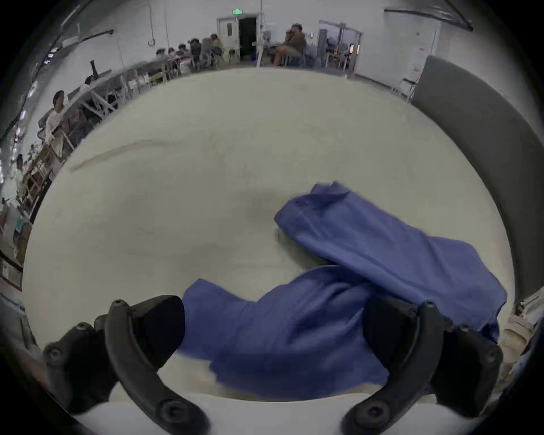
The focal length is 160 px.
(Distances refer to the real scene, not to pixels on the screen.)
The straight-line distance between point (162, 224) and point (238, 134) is 7 inches.
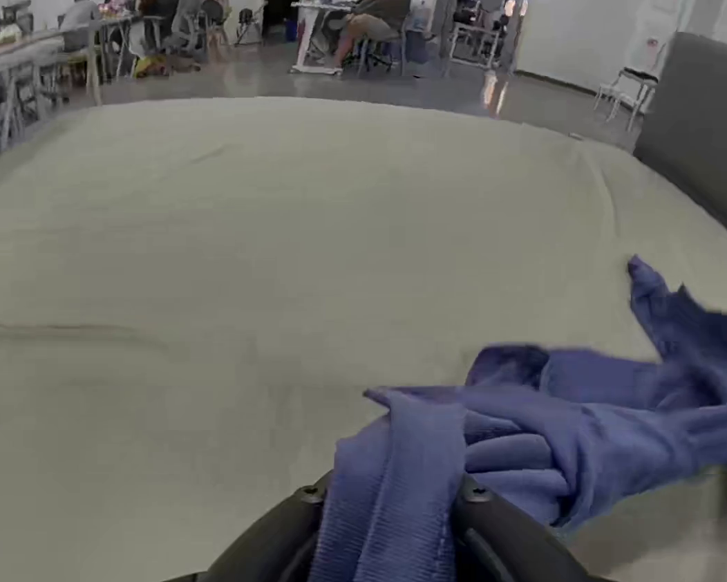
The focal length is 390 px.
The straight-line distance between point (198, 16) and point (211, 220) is 178 inches.
